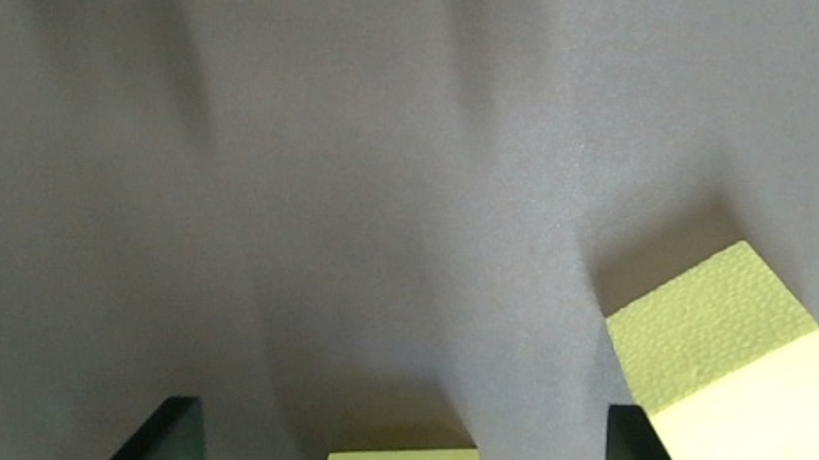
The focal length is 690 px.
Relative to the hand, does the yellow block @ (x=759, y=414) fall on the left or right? Right
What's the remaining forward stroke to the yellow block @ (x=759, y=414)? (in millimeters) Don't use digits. Forty-six millimetres
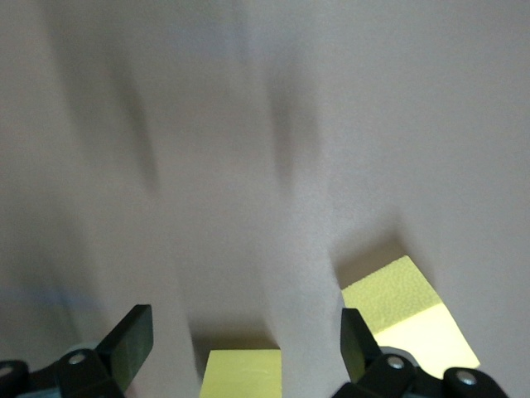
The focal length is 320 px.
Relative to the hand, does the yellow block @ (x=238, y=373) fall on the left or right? Left
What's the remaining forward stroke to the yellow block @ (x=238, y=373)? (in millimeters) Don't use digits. Ninety-two millimetres
